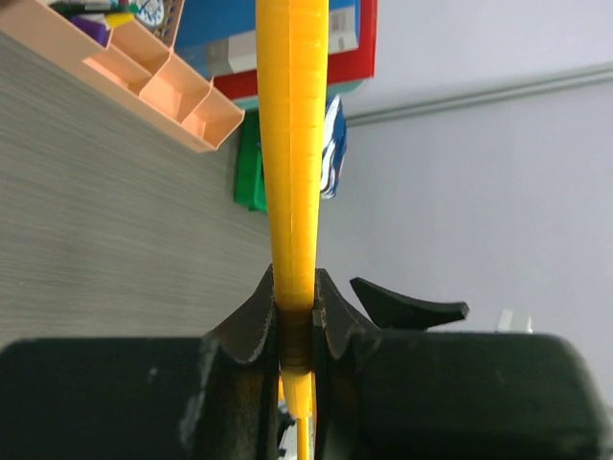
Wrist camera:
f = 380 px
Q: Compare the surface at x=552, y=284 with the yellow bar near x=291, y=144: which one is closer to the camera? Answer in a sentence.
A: It's the yellow bar near x=291, y=144.
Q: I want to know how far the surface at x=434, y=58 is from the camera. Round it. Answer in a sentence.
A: I'd estimate 83 cm.
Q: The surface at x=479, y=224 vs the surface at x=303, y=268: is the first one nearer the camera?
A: No.
